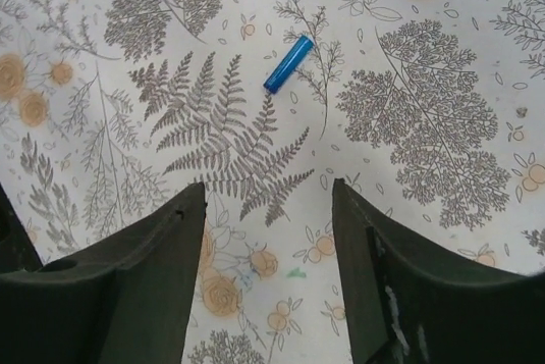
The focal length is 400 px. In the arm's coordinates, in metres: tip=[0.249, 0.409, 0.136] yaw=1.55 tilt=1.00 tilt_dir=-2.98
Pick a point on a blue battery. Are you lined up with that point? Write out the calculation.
Blue battery: at (303, 47)
Where the gripper would land if it went straight down: (319, 187)
Offset right in the picture ≈ -0.009 m
Offset up in the picture ≈ 0.092 m
Picture right, in the arm's axes = (cos(yaw), sin(yaw)) = (cos(1.55), sin(1.55)) = (0.021, 1.000)
Picture up, in the arm's axes = (-sin(yaw), cos(yaw)) = (-1.000, 0.021)
Move = offset right × picture right + offset up × picture up = -0.009 × (0.021, 1.000) + 0.092 × (-1.000, 0.021) = (-0.092, -0.007) m
Target = tip + move = (0.249, 0.409) + (-0.092, -0.007) = (0.157, 0.402) m
Distance to move = √((-0.092)² + (-0.007)²) = 0.092 m
Lined up (within 0.02 m)? 0.092 ≥ 0.02, so no
